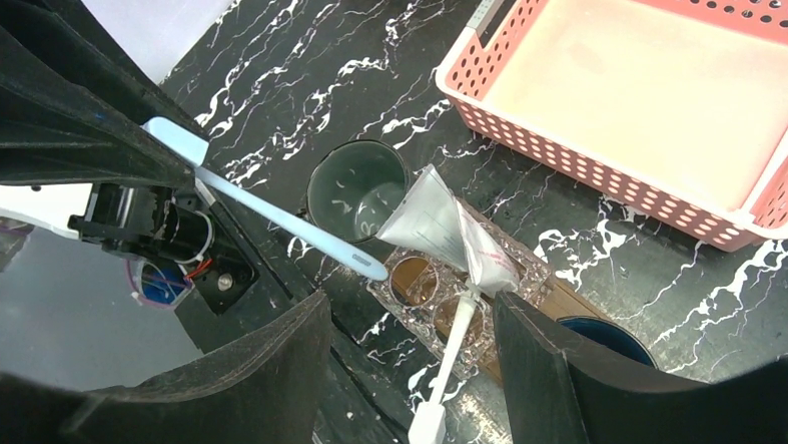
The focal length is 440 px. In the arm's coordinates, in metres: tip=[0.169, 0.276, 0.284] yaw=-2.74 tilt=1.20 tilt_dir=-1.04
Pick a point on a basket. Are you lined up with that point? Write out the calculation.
Basket: at (594, 175)
Spot straight below the gripper: (481, 337)
Gap right in the image ≈ 0.092 m
Gap up in the image ≈ 0.136 m
Image right, in the arm's axes = (cos(yaw), sin(yaw)) = (cos(-2.74), sin(-2.74)) = (-0.920, -0.391)
Image up, in the arm's axes = (-sin(yaw), cos(yaw)) = (0.391, -0.920)
Move = gap right × image right + gap up × image up = 0.092 × (-0.920, -0.391) + 0.136 × (0.391, -0.920) = (-0.031, -0.161) m
Goal = tip + move = (0.169, 0.276) + (-0.031, -0.161) = (0.138, 0.115) m
Length of the move = √((-0.031)² + (-0.161)²) = 0.164 m
Lined up (within 0.02 m)? 0.164 ≥ 0.02, so no
